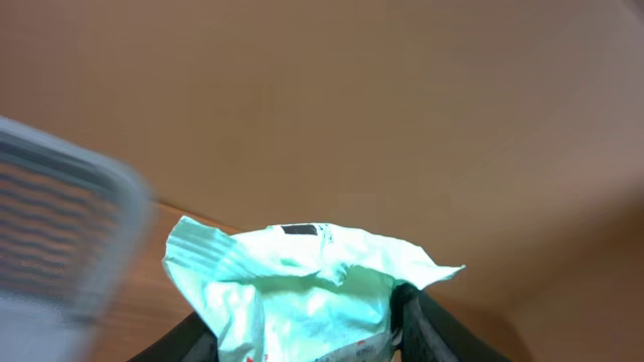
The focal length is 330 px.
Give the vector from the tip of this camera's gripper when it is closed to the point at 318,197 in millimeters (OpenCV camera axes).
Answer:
(-9, 2, 631)

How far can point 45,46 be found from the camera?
19.52 inches

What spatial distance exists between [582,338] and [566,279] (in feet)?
0.521

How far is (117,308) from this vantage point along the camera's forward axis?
1.661 feet

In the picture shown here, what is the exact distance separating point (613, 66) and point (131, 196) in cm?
76.5

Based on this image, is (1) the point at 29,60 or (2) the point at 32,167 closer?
(2) the point at 32,167

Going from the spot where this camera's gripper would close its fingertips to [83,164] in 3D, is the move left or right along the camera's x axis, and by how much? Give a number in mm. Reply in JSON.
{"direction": "left", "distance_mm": 245}

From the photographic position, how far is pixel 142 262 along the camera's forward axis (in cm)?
57.8

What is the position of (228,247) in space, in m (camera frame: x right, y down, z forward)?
(-0.023, 0.016, 0.079)

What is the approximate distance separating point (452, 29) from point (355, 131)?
0.759 ft

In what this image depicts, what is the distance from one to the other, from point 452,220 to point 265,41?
59.0 cm

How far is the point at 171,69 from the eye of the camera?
0.531 metres

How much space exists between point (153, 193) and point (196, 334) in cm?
71.1

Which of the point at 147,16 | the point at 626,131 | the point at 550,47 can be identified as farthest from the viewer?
the point at 626,131

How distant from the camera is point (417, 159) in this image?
67.4 cm

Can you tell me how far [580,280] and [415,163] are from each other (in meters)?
0.676

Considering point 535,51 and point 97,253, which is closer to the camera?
point 97,253

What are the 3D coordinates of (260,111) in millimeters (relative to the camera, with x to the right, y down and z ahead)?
(-113, -127, 588)

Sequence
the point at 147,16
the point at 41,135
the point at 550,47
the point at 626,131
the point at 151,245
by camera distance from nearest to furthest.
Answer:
the point at 41,135
the point at 147,16
the point at 550,47
the point at 151,245
the point at 626,131

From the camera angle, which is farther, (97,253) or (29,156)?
(97,253)

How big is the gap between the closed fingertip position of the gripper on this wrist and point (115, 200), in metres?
0.328

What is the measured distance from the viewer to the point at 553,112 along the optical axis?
2.023 feet

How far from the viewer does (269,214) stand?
0.750 meters

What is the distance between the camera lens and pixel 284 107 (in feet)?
1.923

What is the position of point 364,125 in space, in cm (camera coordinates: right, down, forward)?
(7.9, -10.7, 61.8)

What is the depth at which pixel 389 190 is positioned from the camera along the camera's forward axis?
0.725 metres

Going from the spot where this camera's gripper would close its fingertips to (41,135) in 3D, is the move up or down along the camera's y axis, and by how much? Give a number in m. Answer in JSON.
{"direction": "up", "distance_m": 0.080}
